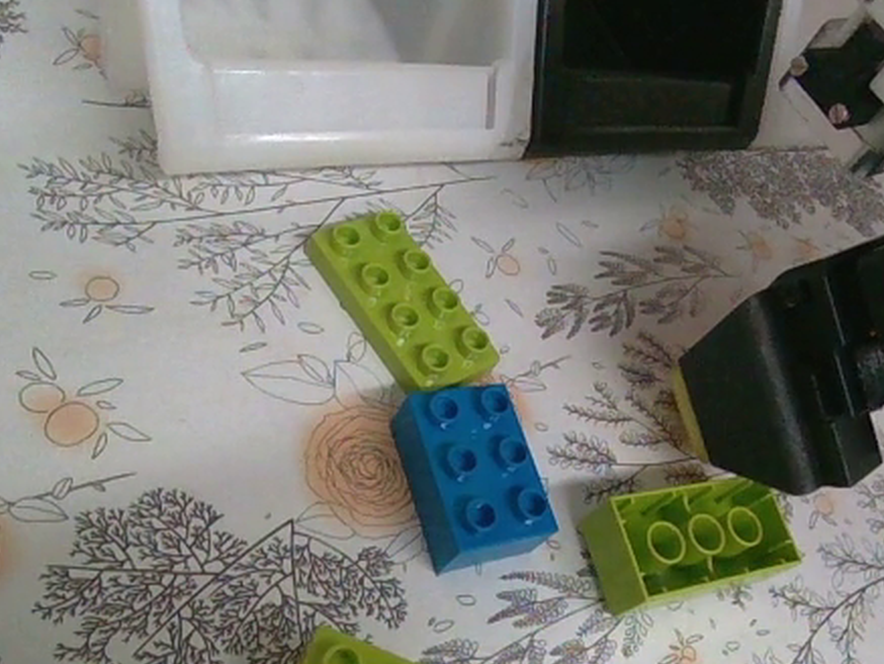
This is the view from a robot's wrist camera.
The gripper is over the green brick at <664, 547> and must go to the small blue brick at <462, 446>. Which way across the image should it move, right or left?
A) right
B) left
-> B
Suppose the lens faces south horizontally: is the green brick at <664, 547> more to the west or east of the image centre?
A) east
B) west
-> B
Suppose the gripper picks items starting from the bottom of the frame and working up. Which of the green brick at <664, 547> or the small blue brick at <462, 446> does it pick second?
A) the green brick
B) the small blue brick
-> B
